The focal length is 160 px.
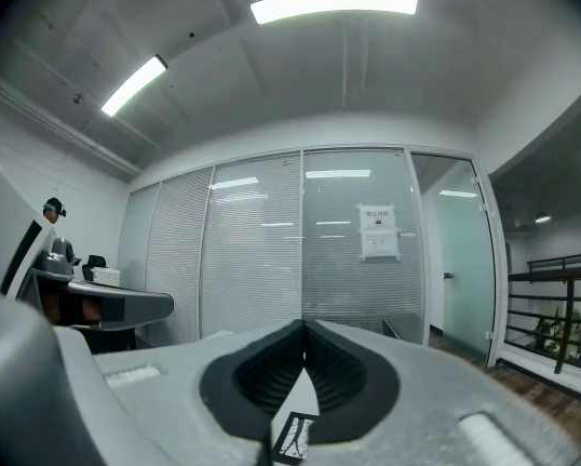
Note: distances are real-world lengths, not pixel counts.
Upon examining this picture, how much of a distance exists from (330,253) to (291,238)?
1.325ft

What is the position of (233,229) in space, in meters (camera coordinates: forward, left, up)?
(1.737, 0.615, 0.038)

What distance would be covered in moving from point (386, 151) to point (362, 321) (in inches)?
69.40

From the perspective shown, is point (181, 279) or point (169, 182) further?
point (169, 182)

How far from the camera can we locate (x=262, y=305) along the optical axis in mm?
1478

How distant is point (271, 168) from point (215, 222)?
0.893 meters

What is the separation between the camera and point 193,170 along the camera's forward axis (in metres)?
2.121

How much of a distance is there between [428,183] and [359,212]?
923 mm

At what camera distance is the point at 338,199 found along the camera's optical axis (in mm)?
1543

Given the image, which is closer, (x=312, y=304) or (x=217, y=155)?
(x=312, y=304)

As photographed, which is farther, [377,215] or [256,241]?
[256,241]

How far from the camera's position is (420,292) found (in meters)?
1.176

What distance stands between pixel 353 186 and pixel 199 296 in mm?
2042

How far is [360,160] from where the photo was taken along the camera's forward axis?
158.6 cm

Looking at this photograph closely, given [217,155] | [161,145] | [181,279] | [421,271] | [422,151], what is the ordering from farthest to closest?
[161,145], [217,155], [181,279], [422,151], [421,271]

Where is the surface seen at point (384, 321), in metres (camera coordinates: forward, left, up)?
(0.913, -0.633, -0.596)

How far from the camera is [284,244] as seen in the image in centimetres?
156.3

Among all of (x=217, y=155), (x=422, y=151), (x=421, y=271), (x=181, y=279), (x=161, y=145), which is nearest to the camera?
(x=421, y=271)

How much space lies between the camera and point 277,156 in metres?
1.832

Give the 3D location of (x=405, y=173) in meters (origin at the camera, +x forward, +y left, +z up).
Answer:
(1.443, -1.195, 0.639)

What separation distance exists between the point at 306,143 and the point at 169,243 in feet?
7.167

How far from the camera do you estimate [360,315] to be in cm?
126.0

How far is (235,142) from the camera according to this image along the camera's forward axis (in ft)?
6.775
